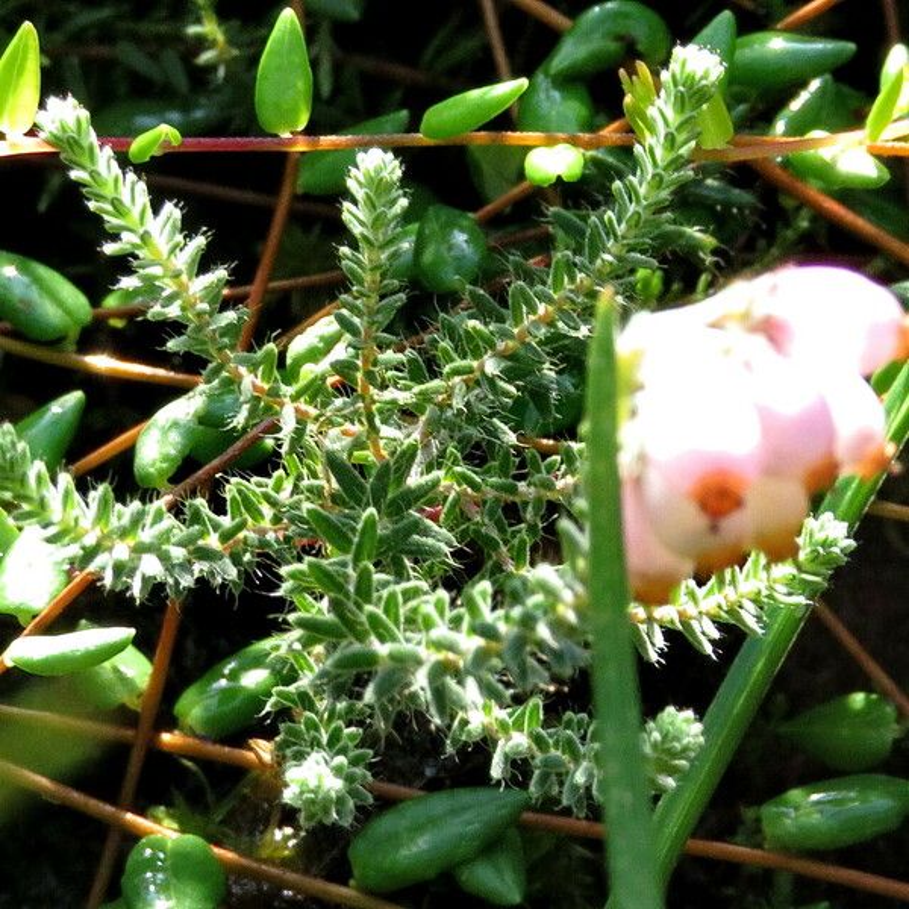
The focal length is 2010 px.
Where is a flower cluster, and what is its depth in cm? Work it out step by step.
Position in the image: (749, 415)
Edges: (630, 579), (861, 276)
Size in the image = sqrt((861 - 630)^2 + (579 - 276)^2) = 381 px
Real size ≈ 2.0 cm
Depth = focal length * real size / size in the image = 2010 * 2.0 / 381 = 10.6 cm
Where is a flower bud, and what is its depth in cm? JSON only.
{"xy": [829, 318], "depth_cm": 10.9}
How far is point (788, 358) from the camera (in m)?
0.108
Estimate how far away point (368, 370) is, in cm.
14.1
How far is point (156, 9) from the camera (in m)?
0.189
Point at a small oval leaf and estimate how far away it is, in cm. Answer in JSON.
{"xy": [284, 78], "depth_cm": 15.2}
